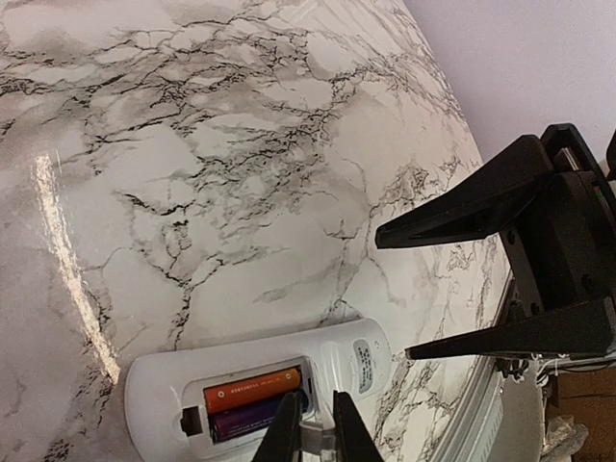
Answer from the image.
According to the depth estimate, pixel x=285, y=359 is 0.125 meters from the camera.
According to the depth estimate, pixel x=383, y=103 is 0.289 meters from the camera.
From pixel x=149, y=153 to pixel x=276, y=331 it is 0.099 meters.
